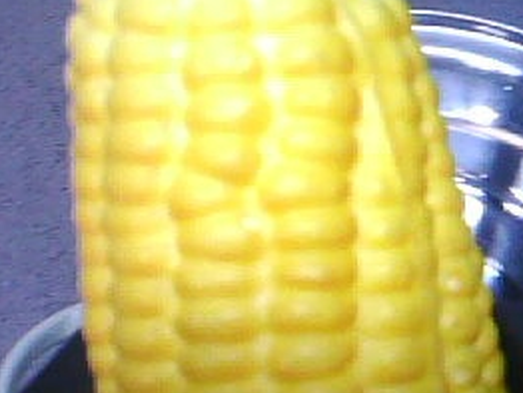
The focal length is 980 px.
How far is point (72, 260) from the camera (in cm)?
50.1
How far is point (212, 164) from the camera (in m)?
0.08
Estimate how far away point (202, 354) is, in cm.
8.3
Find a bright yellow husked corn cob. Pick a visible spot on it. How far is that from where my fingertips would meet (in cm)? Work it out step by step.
Where the fingertips would meet: pixel (310, 371), depth: about 12.0 cm
Bright yellow husked corn cob: pixel (294, 344), depth: about 8.2 cm
Ahead = object depth - fingertip depth = 8.2 - 12.0 = -3.8 cm
Right of the fingertips: about -0.1 cm
Down from the fingertips: about -1.2 cm
Straight-line distance = sqrt(ahead^2 + right^2 + down^2) = sqrt((-3.8)^2 + (-0.1)^2 + (-1.2)^2) = 4.0 cm
